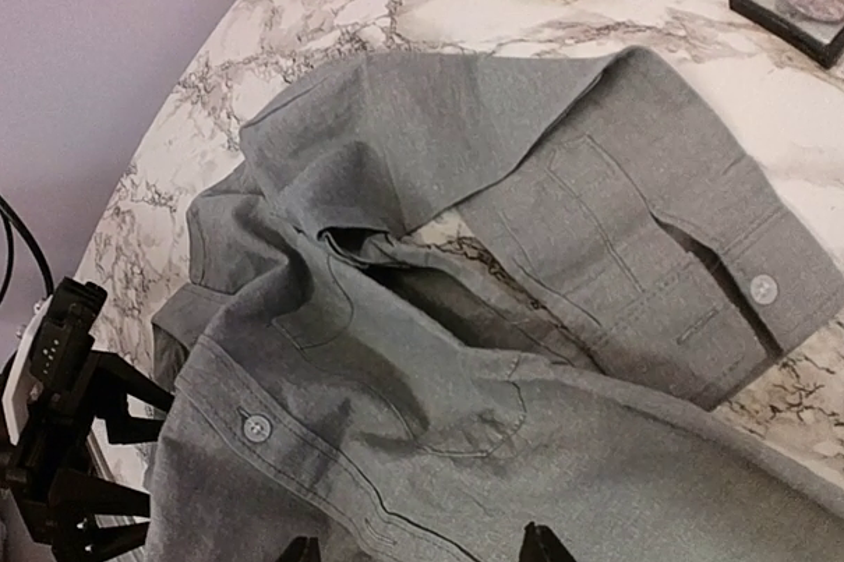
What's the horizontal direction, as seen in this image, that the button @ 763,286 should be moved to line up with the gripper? left
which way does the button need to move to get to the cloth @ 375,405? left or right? left
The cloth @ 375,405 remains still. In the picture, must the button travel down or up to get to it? down
